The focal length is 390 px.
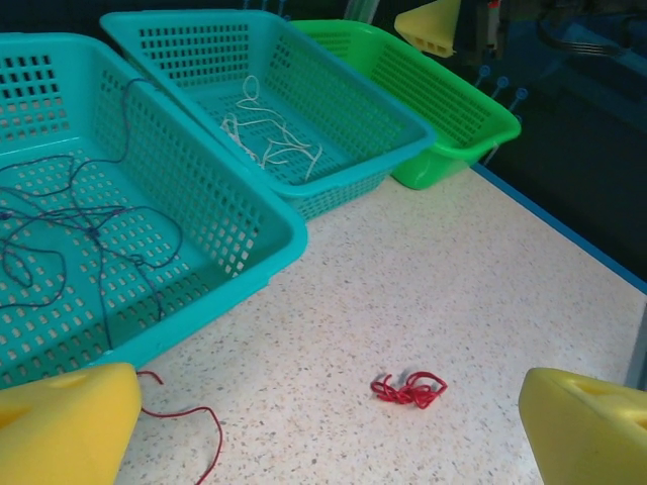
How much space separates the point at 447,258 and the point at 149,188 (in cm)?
35.9

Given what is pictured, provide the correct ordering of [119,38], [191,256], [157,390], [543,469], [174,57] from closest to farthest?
[543,469], [157,390], [191,256], [119,38], [174,57]

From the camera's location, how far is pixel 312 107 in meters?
0.58

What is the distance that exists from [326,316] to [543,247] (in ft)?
1.27

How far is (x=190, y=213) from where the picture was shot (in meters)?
0.38

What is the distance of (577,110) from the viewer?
23.54 inches

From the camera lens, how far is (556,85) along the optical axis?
60.4 centimetres

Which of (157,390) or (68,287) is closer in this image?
(157,390)

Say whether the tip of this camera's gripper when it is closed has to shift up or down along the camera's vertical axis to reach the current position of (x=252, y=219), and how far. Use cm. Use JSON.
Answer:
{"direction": "up", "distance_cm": 5.3}

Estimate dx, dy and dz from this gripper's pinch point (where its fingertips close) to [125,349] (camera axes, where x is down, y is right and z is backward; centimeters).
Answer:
(2.2, -10.4, -11.1)

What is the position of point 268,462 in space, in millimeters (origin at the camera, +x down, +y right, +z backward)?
(160, -40, -283)

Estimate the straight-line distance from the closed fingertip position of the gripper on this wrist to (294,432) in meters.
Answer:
0.24

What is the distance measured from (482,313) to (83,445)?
444 millimetres

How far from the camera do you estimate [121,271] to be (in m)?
0.35

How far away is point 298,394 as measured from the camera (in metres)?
0.32

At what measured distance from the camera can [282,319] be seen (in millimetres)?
368

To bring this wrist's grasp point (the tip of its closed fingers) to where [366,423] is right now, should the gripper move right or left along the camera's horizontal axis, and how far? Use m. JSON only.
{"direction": "right", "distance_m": 0.034}

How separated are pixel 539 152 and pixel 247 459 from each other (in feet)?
2.10

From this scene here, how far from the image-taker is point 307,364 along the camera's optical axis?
1.133 ft

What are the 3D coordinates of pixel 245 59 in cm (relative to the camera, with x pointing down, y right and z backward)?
(-28.2, -12.1, -60.4)

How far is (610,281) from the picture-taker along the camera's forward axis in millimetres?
575

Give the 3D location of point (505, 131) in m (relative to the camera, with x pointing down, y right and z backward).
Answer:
(-0.166, 0.275, -0.589)

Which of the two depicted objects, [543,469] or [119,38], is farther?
[119,38]

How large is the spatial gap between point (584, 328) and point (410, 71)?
20.29 inches

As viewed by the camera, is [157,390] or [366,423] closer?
[157,390]

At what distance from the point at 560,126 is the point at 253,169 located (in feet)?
1.76

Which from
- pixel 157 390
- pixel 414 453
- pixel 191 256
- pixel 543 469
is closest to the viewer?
pixel 543 469
